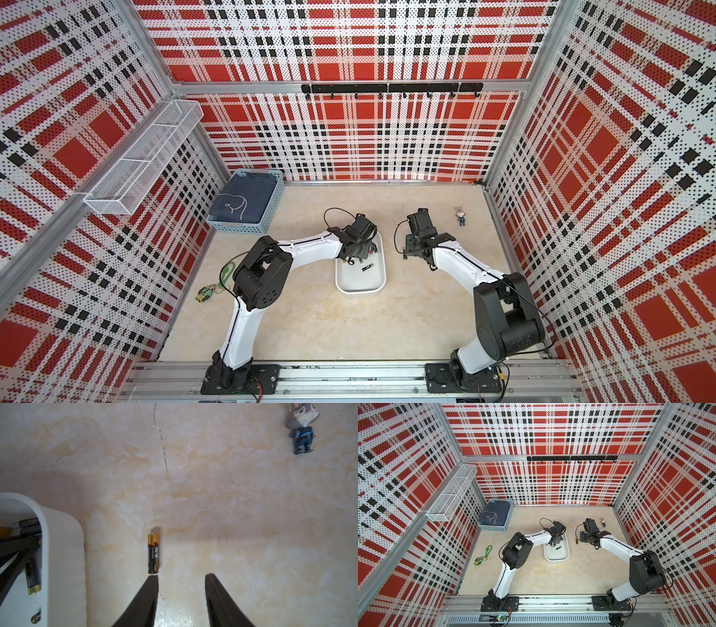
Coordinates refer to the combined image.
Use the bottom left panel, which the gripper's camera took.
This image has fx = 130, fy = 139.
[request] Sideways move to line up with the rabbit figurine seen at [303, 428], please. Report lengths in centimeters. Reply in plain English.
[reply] It's 18.6 cm right.
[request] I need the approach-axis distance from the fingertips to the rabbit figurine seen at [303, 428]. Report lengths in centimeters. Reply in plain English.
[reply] 16.4 cm forward.
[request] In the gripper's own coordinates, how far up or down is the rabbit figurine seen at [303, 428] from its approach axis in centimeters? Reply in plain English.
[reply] Move 11.1 cm up.
